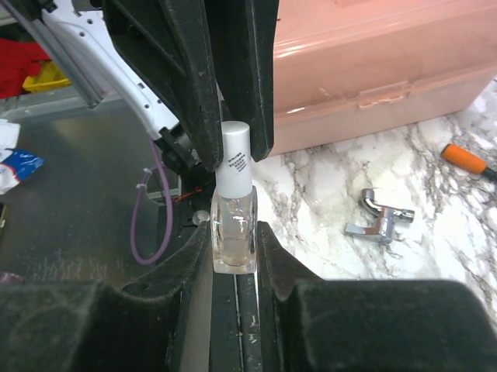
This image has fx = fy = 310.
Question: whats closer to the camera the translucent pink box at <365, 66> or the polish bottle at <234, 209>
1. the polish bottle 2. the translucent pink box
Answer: 1

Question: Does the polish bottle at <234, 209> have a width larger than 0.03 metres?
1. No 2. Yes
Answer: 1

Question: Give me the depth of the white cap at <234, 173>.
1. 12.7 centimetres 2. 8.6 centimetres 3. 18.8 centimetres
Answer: 1

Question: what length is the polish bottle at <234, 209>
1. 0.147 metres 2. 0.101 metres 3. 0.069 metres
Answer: 3

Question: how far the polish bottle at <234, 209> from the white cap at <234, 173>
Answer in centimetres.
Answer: 1.6 centimetres

